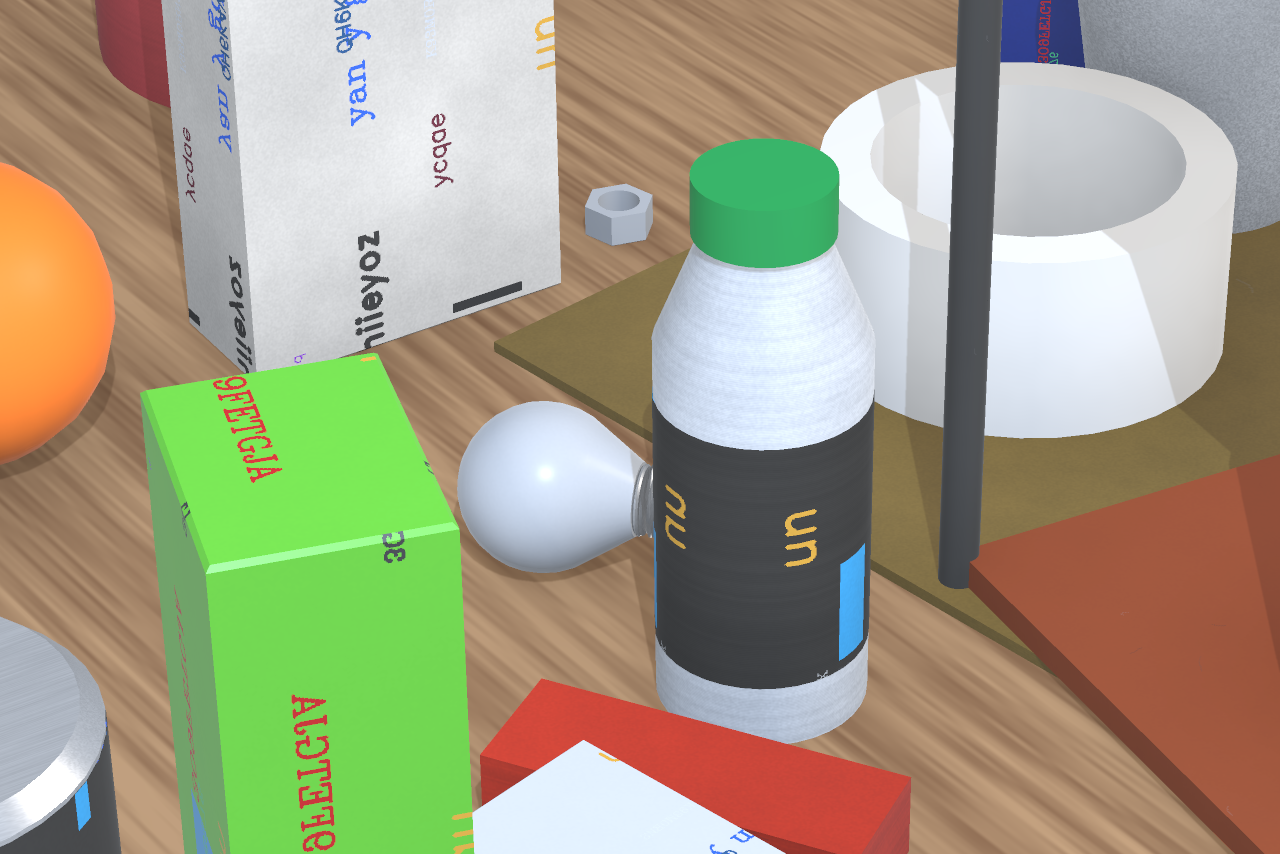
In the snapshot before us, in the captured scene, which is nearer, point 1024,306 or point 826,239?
point 826,239

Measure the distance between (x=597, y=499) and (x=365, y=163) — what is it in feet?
0.406

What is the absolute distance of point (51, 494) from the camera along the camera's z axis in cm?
90.9

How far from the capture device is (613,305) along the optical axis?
973 millimetres

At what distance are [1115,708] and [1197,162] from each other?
171mm

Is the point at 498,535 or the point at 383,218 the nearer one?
the point at 498,535

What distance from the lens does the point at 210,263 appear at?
949mm

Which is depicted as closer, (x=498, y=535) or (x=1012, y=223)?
(x=498, y=535)

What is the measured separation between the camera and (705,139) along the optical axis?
1052mm

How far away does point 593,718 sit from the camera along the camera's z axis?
80.2cm

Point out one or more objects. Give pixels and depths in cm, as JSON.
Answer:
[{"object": "bottle", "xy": [763, 453], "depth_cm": 78.5}]

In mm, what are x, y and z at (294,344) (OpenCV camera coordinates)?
(-84, -20, 948)

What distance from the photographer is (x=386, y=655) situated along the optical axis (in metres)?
0.533

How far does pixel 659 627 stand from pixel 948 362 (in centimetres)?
8.5

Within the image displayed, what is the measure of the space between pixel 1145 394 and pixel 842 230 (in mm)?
82

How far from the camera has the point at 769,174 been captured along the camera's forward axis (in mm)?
776

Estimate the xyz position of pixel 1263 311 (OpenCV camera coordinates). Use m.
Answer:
(0.155, -0.029, 0.967)

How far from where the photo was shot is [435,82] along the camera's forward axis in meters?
0.935
